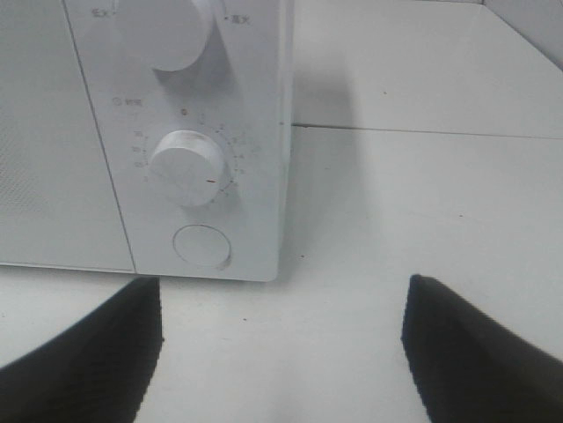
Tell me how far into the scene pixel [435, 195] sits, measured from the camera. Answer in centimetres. about 40.3cm
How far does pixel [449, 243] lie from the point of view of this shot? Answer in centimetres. about 35.1cm
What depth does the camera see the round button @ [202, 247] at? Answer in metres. about 0.272m
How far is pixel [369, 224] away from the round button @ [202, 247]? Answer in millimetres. about 155mm
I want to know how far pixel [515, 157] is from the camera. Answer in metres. about 0.463m
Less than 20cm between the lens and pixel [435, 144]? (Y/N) N
